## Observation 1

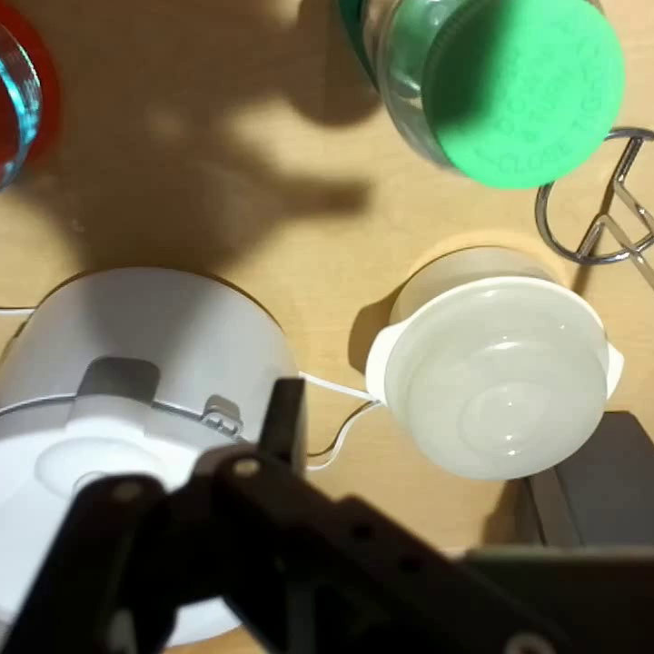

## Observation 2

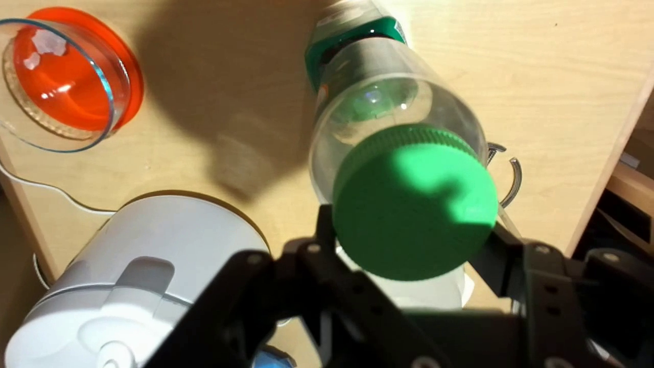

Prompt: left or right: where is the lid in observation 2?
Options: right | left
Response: left

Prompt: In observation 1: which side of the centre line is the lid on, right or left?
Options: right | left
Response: right

